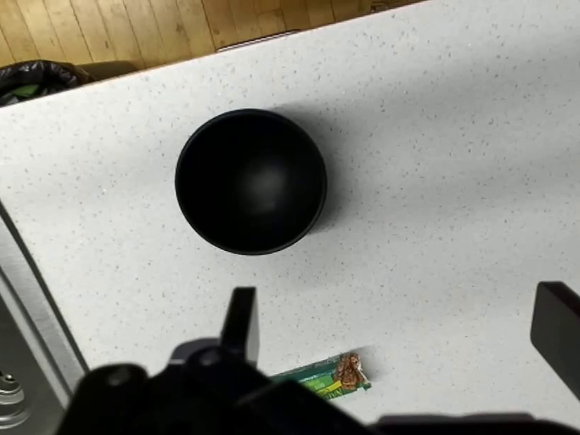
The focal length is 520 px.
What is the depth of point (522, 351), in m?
0.569
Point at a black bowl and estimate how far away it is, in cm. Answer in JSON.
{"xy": [251, 181], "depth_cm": 46.9}
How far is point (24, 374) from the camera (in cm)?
71.4
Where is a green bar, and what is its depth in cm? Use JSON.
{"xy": [326, 377], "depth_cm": 55.8}
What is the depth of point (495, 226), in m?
0.505
